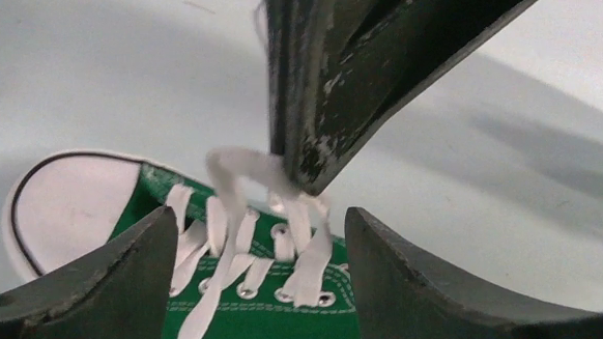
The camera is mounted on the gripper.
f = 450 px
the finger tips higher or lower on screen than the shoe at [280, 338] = Higher.
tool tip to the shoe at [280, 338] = 86 millimetres.
